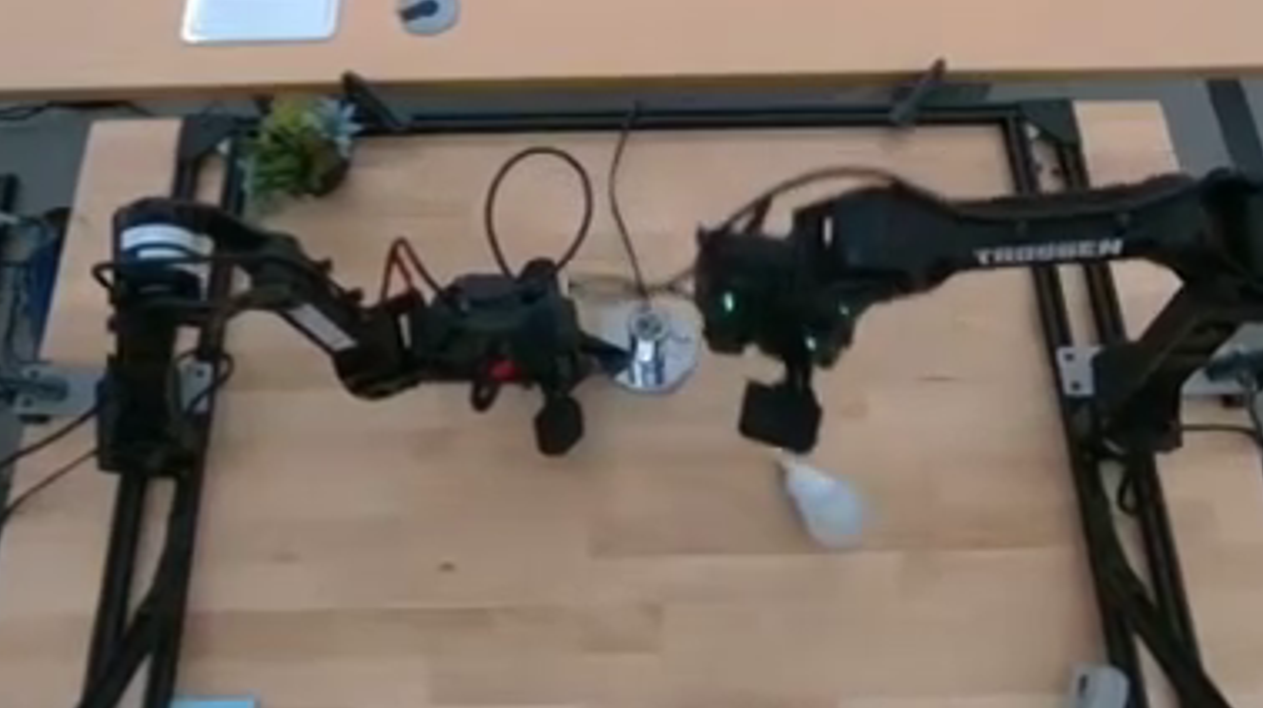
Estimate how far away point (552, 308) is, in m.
0.954
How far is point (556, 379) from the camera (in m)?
0.997
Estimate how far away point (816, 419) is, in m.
0.834
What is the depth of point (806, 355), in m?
0.837
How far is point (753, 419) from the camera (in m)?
0.822
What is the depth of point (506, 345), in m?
0.979
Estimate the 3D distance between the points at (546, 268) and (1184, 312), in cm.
55.3
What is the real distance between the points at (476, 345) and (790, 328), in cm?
27.1
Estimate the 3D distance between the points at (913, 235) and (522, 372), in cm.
42.3
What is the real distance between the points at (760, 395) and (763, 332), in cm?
5.0
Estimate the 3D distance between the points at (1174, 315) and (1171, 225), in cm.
18.3
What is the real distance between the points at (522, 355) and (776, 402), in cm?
25.3
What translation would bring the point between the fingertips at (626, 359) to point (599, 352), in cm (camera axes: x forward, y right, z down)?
-1.3, -2.6, -0.8
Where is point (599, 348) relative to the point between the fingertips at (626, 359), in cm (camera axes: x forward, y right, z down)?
-1.9, -2.6, -1.1
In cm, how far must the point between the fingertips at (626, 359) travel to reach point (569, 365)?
7.9
